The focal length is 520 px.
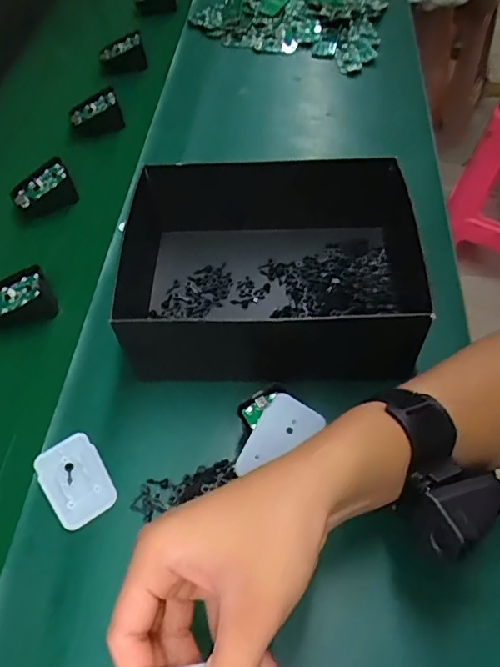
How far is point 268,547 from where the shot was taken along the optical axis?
0.779 feet

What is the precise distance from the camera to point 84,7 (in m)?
1.555

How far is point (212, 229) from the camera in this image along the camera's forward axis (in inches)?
21.31

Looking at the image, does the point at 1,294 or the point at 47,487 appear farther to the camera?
the point at 1,294

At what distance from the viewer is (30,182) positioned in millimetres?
582

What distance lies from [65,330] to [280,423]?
248mm

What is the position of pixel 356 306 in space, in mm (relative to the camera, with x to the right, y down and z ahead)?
(91, -23, 445)

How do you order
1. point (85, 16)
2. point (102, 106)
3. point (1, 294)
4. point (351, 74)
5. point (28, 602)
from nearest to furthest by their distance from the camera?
point (28, 602) → point (1, 294) → point (102, 106) → point (351, 74) → point (85, 16)

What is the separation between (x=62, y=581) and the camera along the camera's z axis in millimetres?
349

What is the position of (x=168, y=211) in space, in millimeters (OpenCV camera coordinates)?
(-83, -124, 527)

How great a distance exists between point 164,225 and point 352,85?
396 millimetres

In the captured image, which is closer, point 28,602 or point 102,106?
point 28,602

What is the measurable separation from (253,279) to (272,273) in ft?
0.063

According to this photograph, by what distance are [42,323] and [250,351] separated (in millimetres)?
216

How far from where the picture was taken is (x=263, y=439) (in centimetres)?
36.8

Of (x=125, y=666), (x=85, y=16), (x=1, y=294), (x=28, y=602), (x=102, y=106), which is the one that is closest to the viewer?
(x=125, y=666)

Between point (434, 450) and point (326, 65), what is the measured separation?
655 millimetres

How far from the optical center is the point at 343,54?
78.3cm

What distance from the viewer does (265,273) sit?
1.648 feet

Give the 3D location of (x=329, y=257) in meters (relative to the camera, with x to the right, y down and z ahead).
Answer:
(0.077, -0.074, 0.504)

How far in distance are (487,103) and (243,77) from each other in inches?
70.51

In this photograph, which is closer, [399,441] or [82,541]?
[399,441]

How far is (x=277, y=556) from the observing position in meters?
0.235
